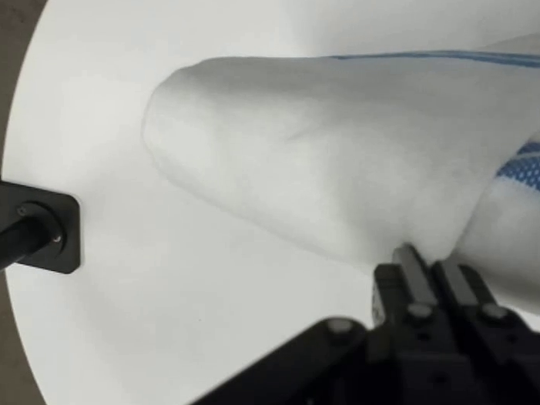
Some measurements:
Query: Point (186, 267) is how far from the camera?
Result: 52.4 centimeters.
Query: Point (236, 236) — depth?
Result: 50.0 centimeters.
Query: dist point (186, 267) to point (535, 25)?
Result: 34.8 centimeters.
Query: Along the viewing direction, how far away is point (451, 262)?
Result: 15.6 centimeters.
Query: Find the depth of point (152, 183).
Result: 51.0 centimeters.
Query: If I'm looking through this camera, how far away is point (236, 284)?
Result: 51.3 centimeters.
